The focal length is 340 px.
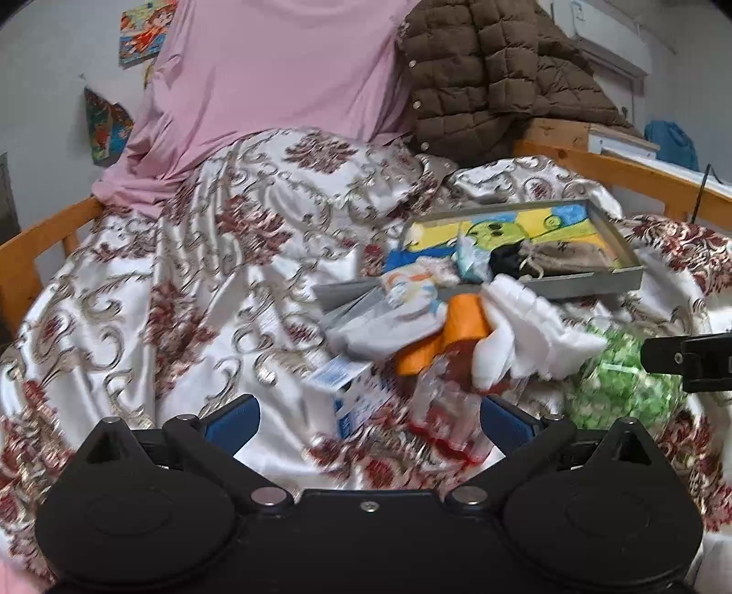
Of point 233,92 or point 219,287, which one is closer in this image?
point 219,287

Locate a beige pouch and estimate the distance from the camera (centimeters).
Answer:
[567,258], 38.6 centimeters

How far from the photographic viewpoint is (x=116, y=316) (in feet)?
1.02

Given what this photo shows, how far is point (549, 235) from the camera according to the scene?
0.52 metres

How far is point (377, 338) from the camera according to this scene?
293 millimetres

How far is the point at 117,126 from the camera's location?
3.526ft

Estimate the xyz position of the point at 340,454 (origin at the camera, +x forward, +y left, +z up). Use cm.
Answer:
(24.9, 2.4, -10.8)

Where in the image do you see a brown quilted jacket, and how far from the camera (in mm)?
(494,69), 682 mm

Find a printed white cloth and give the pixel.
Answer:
(412,293)

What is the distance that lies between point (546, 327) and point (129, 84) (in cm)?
180.5

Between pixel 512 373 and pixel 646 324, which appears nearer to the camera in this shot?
pixel 512 373

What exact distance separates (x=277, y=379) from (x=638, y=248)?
0.52 metres

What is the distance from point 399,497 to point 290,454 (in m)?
0.22

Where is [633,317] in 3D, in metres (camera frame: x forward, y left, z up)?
(0.355, -0.349, -0.003)

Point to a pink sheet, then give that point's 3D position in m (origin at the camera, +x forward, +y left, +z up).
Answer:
[275,69], at (1.004, 0.363, 0.928)

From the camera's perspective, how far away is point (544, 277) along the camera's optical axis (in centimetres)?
40.5

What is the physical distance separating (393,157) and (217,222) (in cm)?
45.4

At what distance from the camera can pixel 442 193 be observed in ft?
2.70

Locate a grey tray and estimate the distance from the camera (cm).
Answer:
(590, 279), 36.0 cm

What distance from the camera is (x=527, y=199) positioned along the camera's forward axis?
64.9 centimetres

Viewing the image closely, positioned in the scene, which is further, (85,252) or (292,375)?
(85,252)

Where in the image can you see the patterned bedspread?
(206, 274)

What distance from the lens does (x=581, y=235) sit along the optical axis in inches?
19.27
